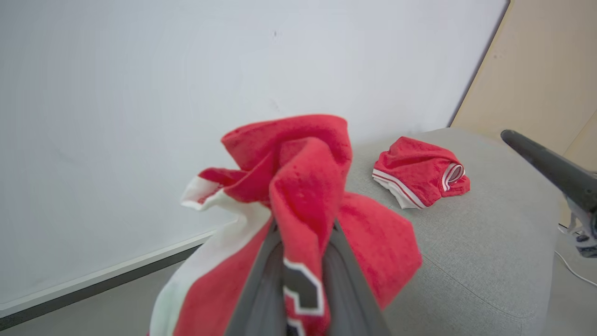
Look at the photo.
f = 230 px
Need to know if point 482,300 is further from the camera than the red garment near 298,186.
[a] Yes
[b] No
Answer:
a
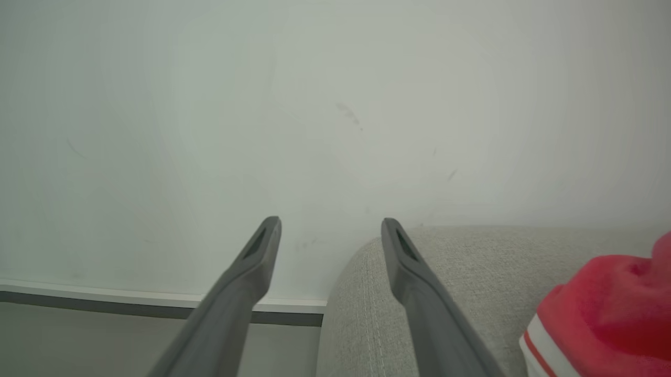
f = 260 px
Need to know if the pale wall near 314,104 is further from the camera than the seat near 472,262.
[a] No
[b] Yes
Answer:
b
